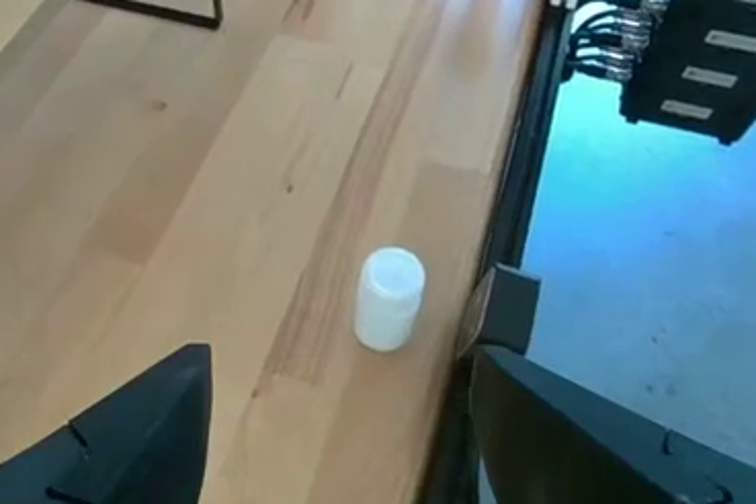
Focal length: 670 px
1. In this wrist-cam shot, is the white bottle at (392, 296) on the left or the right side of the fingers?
right
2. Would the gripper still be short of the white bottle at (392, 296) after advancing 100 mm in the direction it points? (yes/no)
Yes
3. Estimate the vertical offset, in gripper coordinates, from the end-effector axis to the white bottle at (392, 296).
Down by 68 mm
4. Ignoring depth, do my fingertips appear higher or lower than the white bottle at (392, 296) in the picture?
Lower
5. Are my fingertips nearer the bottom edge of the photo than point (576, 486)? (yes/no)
No
